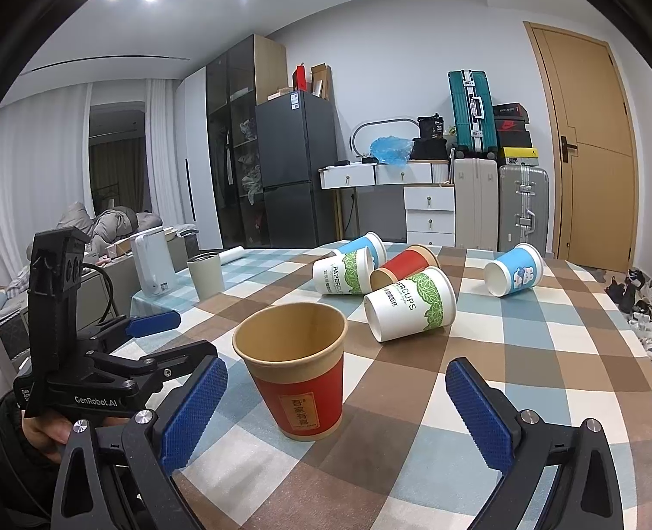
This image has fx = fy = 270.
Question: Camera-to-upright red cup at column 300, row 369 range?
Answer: I'd say 5.3 inches.

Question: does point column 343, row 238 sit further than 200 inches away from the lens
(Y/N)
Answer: N

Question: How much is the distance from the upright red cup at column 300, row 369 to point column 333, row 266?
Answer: Estimated: 10.8 inches.

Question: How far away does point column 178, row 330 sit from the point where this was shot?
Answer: Looks like 14.1 inches.

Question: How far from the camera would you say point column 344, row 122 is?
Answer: Around 93.9 inches.

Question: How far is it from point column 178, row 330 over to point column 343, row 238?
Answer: ~89.8 inches

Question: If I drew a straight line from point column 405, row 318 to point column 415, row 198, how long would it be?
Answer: I'd say 64.2 inches.

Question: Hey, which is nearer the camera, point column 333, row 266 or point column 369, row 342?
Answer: Point column 369, row 342 is nearer.

